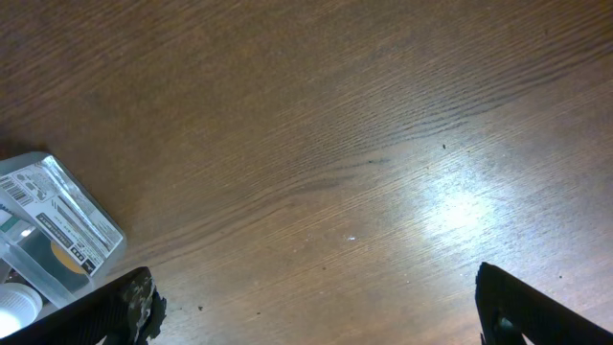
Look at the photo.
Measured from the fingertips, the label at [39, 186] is 24 cm away.
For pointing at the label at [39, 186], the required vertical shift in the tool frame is down.
